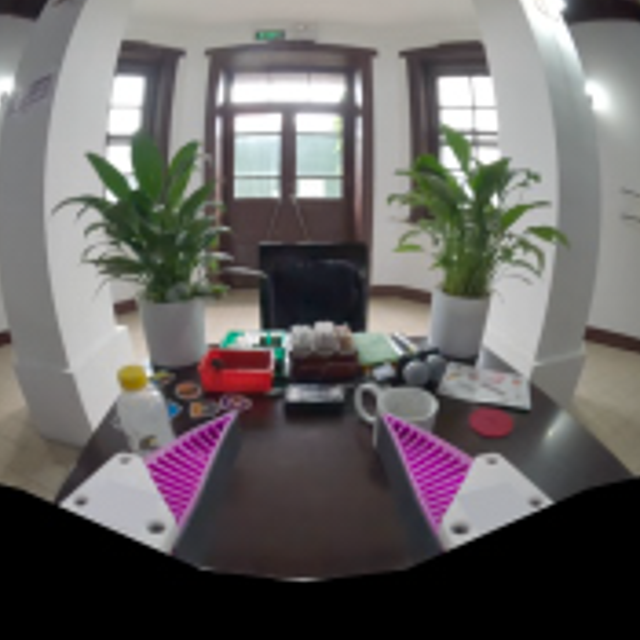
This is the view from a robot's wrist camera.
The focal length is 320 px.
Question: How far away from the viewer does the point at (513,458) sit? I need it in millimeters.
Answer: 406 mm

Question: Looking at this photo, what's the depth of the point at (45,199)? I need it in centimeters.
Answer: 79.3 cm

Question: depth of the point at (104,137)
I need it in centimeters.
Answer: 109.1 cm

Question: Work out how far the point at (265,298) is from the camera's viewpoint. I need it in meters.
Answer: 1.258 m

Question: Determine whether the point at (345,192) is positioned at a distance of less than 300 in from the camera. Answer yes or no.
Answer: yes

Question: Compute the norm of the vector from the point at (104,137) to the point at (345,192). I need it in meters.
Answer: 2.869 m

